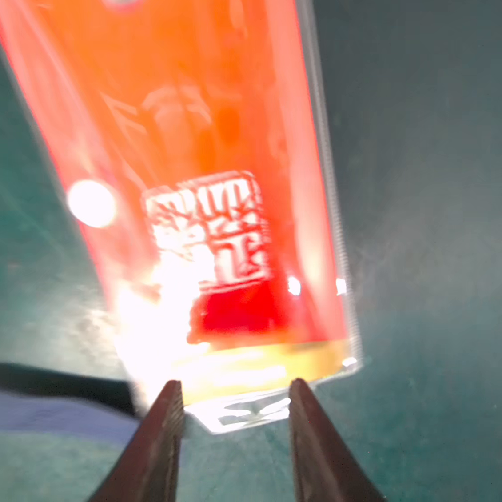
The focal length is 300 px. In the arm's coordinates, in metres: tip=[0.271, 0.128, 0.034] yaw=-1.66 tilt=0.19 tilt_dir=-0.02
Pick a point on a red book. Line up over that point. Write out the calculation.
Red book: pixel (210, 153)
Spot straight below the gripper: (222, 375)
Error right in the image ≈ -0.004 m
Error up in the image ≈ 0.072 m
Image right, in the arm's axes = (cos(yaw), sin(yaw)) = (cos(-1.66), sin(-1.66)) = (-0.089, -0.996)
Image up, in the arm's axes = (-sin(yaw), cos(yaw)) = (0.996, -0.089)
Move = error right × image right + error up × image up = -0.004 × (-0.089, -0.996) + 0.072 × (0.996, -0.089) = (0.072, -0.002) m
New position = tip + move = (0.271, 0.128) + (0.072, -0.002) = (0.343, 0.126) m
Distance to move = √(0.072² + (-0.002)²) = 0.072 m
Lined up before moving (within 0.02 m)? 0.072 ≥ 0.02, so no
